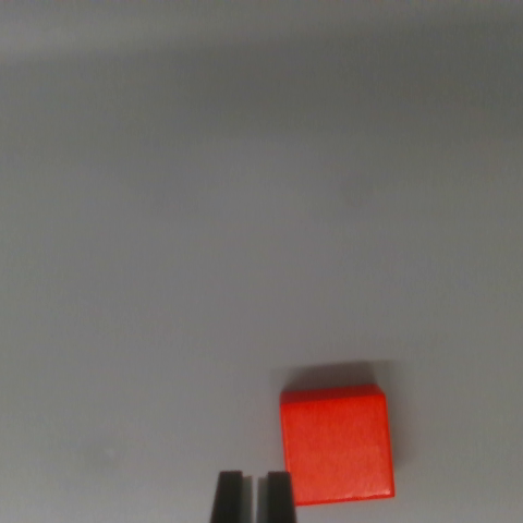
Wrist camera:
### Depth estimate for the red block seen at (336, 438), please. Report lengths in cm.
~28.3 centimeters

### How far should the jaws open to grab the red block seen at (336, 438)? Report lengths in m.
~0.044 meters

